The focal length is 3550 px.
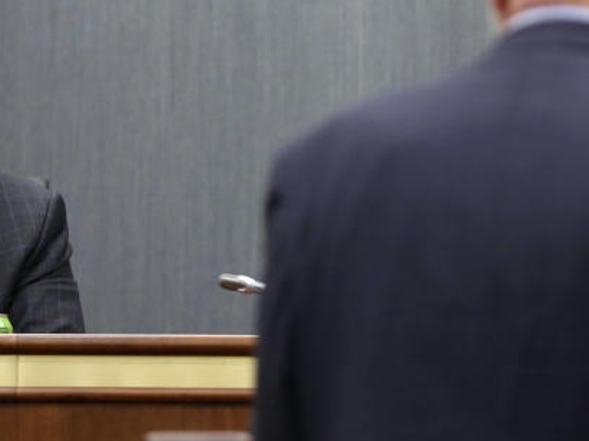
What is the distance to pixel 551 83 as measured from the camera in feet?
10.1

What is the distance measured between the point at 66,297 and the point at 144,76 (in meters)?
3.39

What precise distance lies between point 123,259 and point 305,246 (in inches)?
294

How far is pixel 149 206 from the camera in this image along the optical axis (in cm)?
1065

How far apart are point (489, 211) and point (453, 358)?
0.42 feet

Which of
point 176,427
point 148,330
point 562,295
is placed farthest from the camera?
point 148,330

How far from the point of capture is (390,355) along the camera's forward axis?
120 inches

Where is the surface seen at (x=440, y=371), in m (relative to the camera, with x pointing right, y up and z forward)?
(0.12, -0.13, 3.01)

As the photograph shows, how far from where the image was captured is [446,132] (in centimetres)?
307

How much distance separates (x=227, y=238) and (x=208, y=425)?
5.00 metres

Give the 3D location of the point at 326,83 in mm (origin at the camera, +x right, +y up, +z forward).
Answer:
(94, 408, 10579)

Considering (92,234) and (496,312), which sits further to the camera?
(92,234)

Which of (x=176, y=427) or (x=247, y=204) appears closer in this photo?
(x=176, y=427)

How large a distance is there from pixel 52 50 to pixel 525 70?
768cm

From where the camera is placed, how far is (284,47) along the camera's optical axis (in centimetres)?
1059

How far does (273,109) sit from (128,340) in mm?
5043

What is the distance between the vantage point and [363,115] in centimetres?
316

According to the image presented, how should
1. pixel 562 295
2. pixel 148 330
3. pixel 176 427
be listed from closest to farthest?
pixel 562 295 < pixel 176 427 < pixel 148 330

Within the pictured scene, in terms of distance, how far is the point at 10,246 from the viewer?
7.30m

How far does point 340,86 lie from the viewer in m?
10.6

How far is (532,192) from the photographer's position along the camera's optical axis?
298 centimetres

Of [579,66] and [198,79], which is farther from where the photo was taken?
[198,79]

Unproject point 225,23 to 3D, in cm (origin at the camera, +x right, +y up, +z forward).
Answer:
(-21, 59, 1062)
